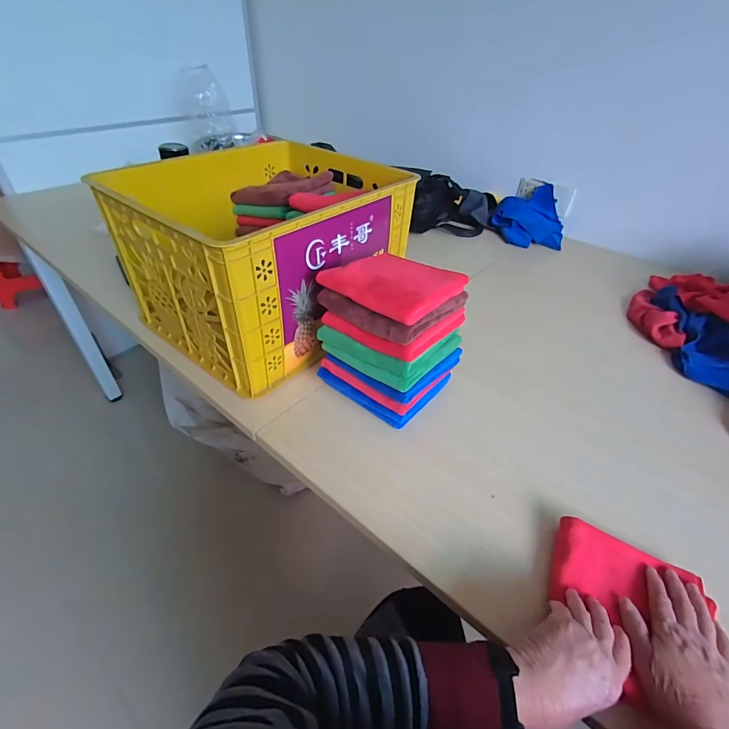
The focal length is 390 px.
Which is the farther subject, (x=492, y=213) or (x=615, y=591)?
(x=492, y=213)

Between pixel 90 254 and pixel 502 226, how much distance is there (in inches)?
71.56

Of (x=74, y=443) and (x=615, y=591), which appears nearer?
(x=615, y=591)

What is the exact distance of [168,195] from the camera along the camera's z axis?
0.810 m

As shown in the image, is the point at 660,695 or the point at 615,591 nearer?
the point at 660,695

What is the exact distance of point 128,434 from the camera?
1.875 m

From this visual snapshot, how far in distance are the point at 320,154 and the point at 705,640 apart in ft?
3.490

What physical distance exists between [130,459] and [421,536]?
1812 millimetres

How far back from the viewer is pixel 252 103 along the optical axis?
2.223 m

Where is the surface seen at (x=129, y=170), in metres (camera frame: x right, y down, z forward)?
(-0.440, -0.363, 0.730)

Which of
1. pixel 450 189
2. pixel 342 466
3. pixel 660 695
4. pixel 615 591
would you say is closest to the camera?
pixel 660 695

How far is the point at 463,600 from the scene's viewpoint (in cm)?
45.4

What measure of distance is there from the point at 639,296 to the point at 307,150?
3.130ft

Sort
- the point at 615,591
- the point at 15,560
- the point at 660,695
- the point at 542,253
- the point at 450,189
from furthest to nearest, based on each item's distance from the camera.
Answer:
the point at 15,560
the point at 450,189
the point at 542,253
the point at 615,591
the point at 660,695

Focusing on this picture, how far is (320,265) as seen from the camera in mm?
649

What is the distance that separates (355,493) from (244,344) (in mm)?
284

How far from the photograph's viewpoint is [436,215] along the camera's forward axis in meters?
1.419

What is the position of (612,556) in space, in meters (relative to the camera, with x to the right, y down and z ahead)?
(0.307, 0.237, 0.482)

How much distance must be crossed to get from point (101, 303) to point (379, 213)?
1.793 meters

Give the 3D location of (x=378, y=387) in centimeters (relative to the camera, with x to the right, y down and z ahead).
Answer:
(2.2, 3.6, 60.7)

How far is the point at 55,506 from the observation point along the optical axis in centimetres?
178.4

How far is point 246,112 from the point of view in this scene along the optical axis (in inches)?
86.83

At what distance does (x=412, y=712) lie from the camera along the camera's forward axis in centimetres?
30.7
